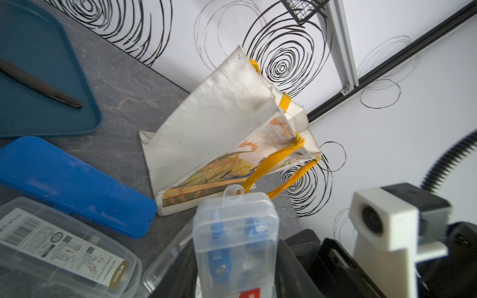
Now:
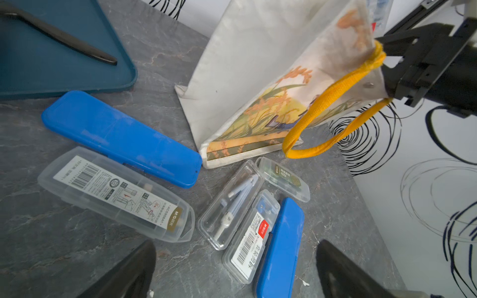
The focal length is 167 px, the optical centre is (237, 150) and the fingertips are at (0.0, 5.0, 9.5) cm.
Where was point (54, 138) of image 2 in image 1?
out of view
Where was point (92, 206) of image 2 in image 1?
[24, 266]
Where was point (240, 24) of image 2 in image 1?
[204, 102]
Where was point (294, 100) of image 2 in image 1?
[244, 161]
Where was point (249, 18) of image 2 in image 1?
[211, 100]
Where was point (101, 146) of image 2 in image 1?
[48, 196]
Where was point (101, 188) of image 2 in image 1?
[39, 244]
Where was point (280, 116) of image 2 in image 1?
[233, 171]
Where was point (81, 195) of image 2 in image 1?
[13, 254]
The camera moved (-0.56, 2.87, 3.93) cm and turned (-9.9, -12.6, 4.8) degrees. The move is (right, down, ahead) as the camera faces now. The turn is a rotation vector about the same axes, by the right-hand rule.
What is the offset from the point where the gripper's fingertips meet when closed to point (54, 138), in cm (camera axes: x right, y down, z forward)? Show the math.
Same point in image 1: out of view, so can't triangulate
Depth by eye ≈ 16.6 cm
Right of the camera = (x - centre x) * depth / focal length = (54 - 237) * 16.6 / 167 = -18.2 cm
Down from the camera = (y - centre y) * depth / focal length = (138 - 150) * 16.6 / 167 = -1.2 cm
Offset = (right, down, depth) - fingertips = (-18.2, -1.2, 16.6) - (0.0, 5.0, 9.5) = (-18.2, -6.2, 7.1) cm
Is that point where the fingertips would close? no
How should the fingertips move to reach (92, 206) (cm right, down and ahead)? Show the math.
Same point in image 1: (24, 266)
Lens distortion: small, but non-square pixels can throw off triangulation
Depth by eye ≈ 14.7 cm
Right of the camera ≈ -12.7 cm
Down from the camera ≈ 4.6 cm
Offset = (right, down, depth) - fingertips = (-12.7, 4.6, 14.7) - (0.0, 5.0, 9.5) = (-12.7, -0.4, 5.2) cm
Is that point where the fingertips would close? no
